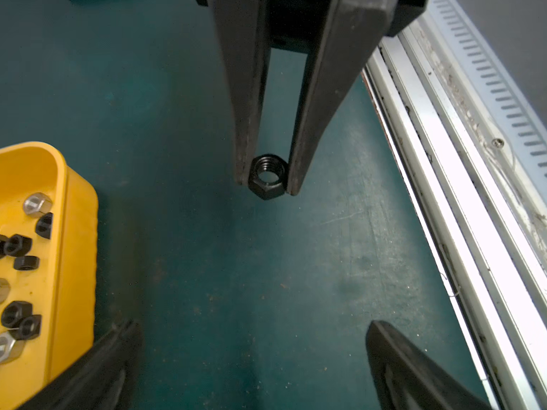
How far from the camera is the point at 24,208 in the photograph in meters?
0.244

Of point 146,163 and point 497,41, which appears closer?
point 146,163

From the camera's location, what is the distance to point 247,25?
0.268 ft

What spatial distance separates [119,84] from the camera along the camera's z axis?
320 mm

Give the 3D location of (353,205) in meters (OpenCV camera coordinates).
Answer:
(0.079, 0.000, 0.246)

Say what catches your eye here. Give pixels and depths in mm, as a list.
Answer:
- nuts [15,314]: 214 mm

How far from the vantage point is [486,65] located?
0.296 m

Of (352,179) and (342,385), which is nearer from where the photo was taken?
(342,385)

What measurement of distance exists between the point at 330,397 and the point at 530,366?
5.93 inches

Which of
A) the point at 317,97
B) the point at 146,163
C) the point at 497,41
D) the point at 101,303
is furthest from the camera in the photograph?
the point at 497,41

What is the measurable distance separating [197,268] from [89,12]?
0.471 meters

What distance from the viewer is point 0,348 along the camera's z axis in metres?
0.199

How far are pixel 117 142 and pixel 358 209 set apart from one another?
0.294m

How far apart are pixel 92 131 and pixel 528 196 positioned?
0.482 meters

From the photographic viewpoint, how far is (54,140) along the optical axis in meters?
0.290

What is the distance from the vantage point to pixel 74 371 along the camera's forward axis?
0.066 m

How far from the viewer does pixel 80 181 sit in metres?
0.223

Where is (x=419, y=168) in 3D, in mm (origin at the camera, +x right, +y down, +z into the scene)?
(149, -36, 259)
